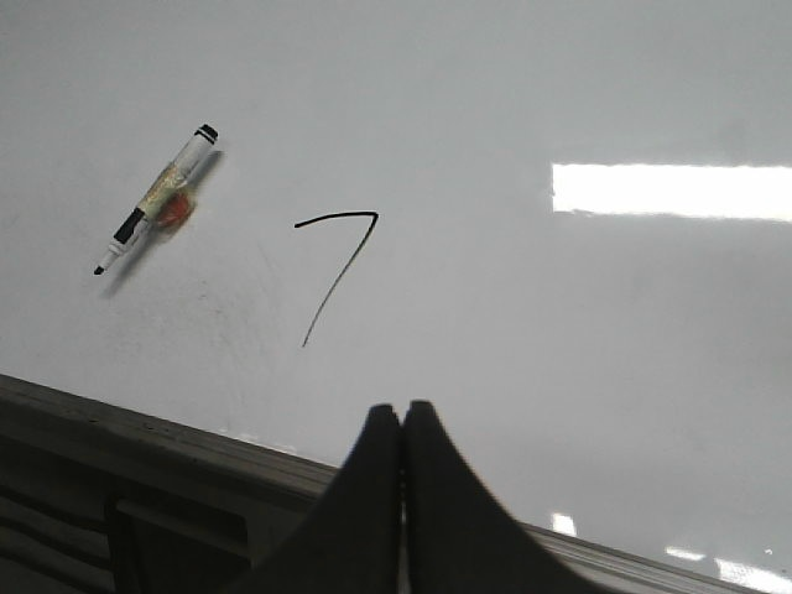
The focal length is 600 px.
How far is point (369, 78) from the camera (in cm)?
45.3
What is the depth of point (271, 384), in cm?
38.9
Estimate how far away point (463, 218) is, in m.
0.386
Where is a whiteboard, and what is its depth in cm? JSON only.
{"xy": [600, 358], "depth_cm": 32.7}
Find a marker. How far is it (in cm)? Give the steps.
Position in the image: (191, 155)
Endpoints: (96, 274), (212, 128)
Span in the image = √((212 - 96)² + (274 - 128)²) = 186 px
Real span ≈ 13.8 cm
Distance = focal length · real span / span in the image = 600 · 13.8 / 186 = 44.5 cm
